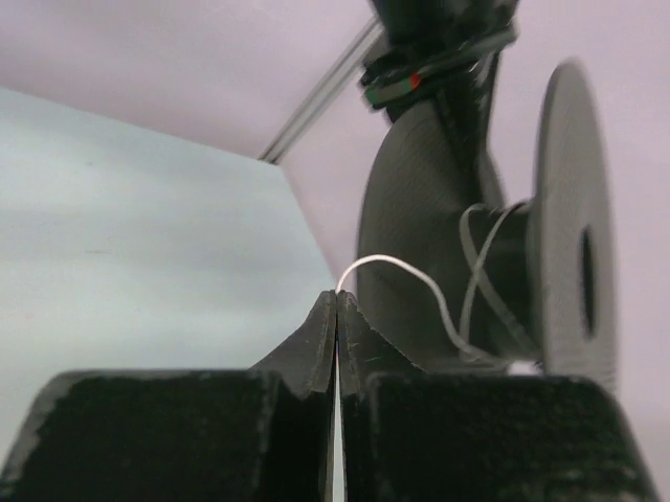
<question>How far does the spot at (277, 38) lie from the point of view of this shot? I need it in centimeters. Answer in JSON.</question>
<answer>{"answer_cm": 66.5}</answer>
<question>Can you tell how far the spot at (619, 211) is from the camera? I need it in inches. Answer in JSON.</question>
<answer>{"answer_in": 19.0}</answer>
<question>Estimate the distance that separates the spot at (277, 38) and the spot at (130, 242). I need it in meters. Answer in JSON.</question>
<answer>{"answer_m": 0.409}</answer>
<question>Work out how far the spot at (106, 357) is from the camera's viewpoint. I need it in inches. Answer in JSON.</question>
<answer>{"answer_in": 15.7}</answer>
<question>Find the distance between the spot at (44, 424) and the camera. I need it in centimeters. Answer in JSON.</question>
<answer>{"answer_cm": 3.2}</answer>
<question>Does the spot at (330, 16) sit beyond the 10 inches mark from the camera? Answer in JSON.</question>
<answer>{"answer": true}</answer>
